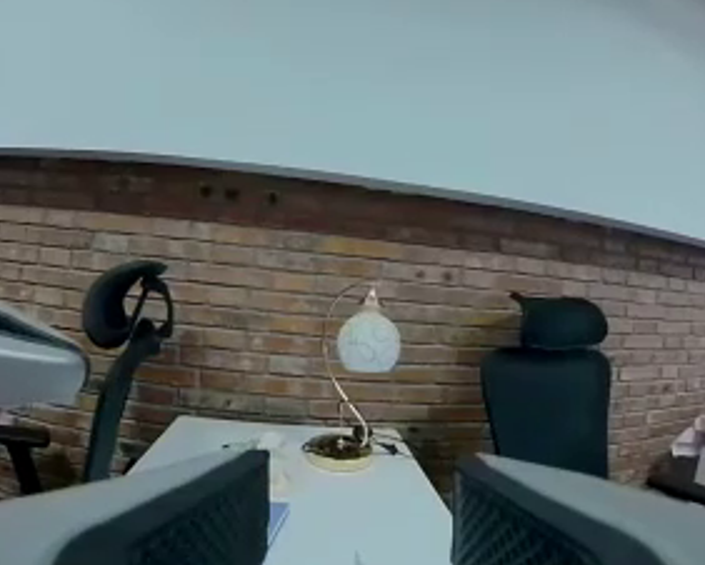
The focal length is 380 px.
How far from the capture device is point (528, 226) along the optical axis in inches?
43.95

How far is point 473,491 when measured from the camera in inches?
3.26

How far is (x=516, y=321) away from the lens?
110.7 centimetres

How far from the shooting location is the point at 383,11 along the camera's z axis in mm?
936

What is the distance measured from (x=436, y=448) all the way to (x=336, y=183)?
832 mm

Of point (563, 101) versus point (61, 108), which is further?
point (563, 101)

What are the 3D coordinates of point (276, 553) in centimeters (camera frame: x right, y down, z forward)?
(-10.9, 38.5, 46.9)

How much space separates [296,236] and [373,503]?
693 millimetres

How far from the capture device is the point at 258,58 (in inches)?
35.18

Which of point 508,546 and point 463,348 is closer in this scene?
point 508,546

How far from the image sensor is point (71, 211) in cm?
95.5

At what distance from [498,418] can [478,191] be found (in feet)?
1.919

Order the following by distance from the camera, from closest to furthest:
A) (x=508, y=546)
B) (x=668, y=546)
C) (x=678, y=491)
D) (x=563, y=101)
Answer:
(x=668, y=546)
(x=508, y=546)
(x=678, y=491)
(x=563, y=101)

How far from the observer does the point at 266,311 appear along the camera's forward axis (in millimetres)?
1022

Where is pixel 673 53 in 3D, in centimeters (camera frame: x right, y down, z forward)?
(128.4, -91.3, 108.9)

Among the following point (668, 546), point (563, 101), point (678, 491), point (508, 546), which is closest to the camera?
point (668, 546)

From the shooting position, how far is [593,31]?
1.034 m

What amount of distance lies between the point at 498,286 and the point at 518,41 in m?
0.771

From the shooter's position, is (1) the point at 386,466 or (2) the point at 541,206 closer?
(1) the point at 386,466

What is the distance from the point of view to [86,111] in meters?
0.836

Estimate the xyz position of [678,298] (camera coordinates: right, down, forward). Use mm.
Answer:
(1269, 71, 1199)

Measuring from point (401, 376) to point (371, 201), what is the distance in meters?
0.508

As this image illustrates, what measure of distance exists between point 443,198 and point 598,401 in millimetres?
759
